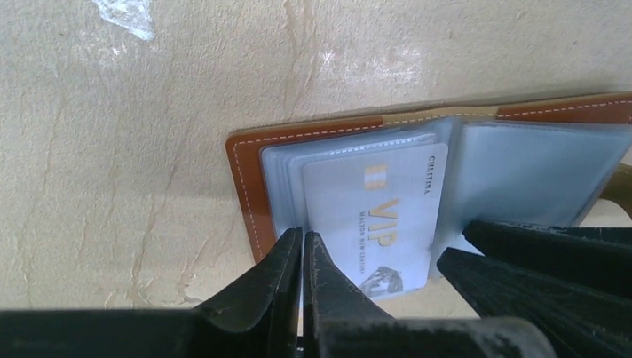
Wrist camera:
the spot at (581,197) camera distance ... 6 in.
the spot at (448,43) range from camera ... 5 in.
deeper object, the spot at (176,274) vs the spot at (411,90) ... The spot at (176,274).
depth at the spot at (338,17) ... 5 in.
the spot at (176,274)–the spot at (338,17) distance ... 5 in.
depth to the spot at (121,51) ... 5 in.
sensor-to-spot at (24,58) distance ... 5 in.
